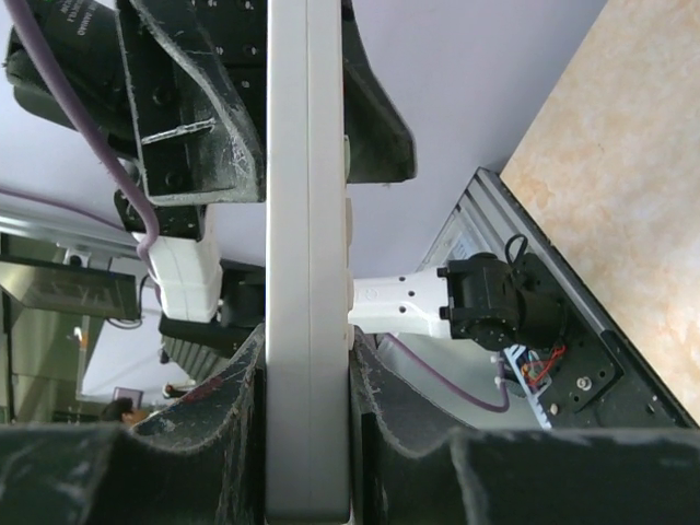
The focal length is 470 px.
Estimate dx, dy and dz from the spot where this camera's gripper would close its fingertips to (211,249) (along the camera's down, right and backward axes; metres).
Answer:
(-0.032, -0.109, -0.260)

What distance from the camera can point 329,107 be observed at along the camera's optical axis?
116 mm

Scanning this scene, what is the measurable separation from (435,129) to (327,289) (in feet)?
2.17

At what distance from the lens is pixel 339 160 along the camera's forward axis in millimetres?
114

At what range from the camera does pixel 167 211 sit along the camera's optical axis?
312mm

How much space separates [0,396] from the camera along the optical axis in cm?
378.1

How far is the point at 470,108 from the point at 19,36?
61.5 centimetres

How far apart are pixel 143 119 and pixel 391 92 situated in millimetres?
561

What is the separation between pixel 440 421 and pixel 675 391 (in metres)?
0.44

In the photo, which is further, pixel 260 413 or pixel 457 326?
pixel 457 326

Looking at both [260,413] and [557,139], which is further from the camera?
[557,139]

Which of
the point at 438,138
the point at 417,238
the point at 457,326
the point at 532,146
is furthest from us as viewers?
the point at 417,238

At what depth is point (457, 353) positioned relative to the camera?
28.29 inches

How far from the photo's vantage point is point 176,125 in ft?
0.54

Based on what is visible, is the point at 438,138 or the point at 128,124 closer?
the point at 128,124

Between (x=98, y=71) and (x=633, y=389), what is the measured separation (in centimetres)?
49.6

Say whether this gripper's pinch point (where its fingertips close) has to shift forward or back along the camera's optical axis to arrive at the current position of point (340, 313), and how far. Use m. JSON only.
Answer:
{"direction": "back", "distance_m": 0.041}

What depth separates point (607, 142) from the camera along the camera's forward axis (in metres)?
0.54

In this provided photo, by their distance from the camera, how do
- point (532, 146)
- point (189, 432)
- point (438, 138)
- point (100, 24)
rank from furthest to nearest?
point (438, 138), point (532, 146), point (100, 24), point (189, 432)

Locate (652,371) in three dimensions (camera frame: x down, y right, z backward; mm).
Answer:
(101, 279, -447)

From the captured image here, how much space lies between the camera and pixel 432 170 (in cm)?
76.6

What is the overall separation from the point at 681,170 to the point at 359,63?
1.408 feet

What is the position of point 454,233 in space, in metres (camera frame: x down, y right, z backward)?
(-0.048, 0.173, -0.801)

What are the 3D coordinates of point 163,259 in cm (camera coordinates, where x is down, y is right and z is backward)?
(-0.2, -15.7, -38.9)

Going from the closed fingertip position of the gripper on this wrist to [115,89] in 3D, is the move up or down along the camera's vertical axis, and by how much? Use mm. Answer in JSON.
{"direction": "up", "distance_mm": 111}

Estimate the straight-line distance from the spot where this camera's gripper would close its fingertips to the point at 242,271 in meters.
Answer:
0.41

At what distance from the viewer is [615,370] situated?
46.4 centimetres
